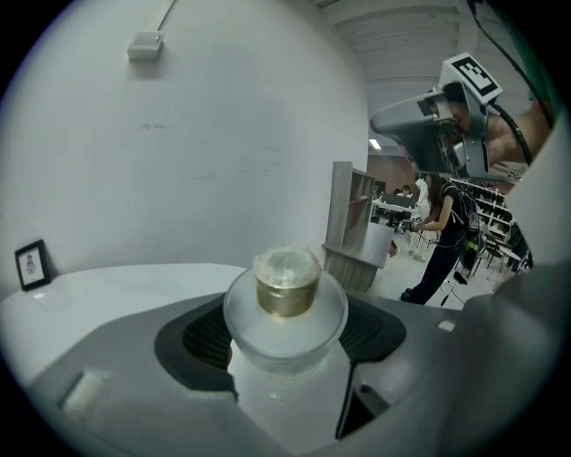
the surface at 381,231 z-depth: 1294 mm
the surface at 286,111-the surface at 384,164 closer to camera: The surface at 286,111
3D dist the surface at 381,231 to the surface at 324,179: 990 mm
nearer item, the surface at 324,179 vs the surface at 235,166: The surface at 235,166
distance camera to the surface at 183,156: 298 mm
